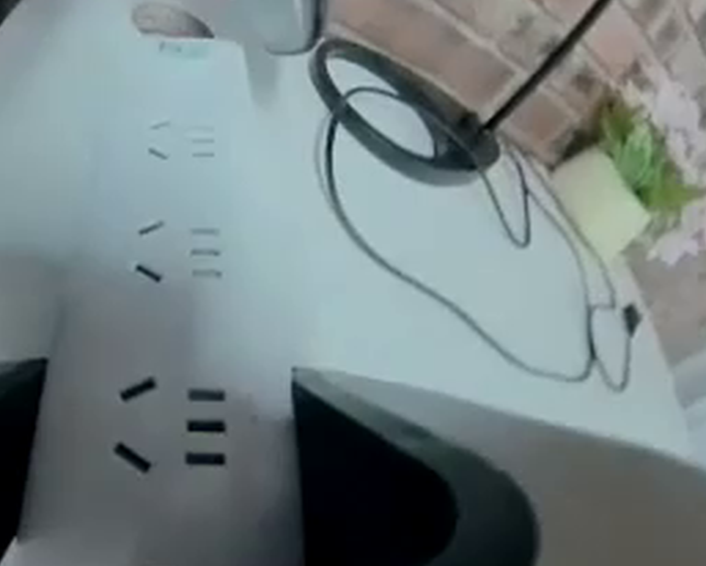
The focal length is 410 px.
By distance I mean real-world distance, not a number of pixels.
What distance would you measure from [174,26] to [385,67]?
0.208 metres

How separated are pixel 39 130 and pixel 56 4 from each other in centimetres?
10.3

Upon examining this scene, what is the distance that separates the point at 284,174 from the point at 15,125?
0.133 meters

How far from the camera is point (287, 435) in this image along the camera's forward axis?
0.095 meters

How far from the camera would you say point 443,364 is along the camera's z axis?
23.0cm

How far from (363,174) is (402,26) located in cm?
19.2

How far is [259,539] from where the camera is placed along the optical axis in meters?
0.082

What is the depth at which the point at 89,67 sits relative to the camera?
14.8 centimetres

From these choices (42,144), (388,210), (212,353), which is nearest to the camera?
(212,353)

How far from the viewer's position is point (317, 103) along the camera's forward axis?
26.6 centimetres

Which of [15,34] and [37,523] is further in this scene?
[15,34]

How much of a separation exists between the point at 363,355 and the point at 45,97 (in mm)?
177

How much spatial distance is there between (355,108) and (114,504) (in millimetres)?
288

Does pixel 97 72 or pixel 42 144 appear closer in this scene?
pixel 42 144

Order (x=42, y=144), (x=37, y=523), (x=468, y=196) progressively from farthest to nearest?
(x=468, y=196) → (x=42, y=144) → (x=37, y=523)

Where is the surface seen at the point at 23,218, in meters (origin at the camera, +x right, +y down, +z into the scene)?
(-0.105, -0.016, 0.105)

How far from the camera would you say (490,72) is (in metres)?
0.427

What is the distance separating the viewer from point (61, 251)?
11.3 centimetres

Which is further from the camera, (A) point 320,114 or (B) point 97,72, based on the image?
(A) point 320,114

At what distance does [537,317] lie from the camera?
33.4 cm

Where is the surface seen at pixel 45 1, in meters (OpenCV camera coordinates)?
(-0.154, -0.147, 0.142)

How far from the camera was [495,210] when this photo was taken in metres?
0.376

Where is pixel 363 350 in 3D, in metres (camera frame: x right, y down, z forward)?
(0.005, 0.029, 0.193)
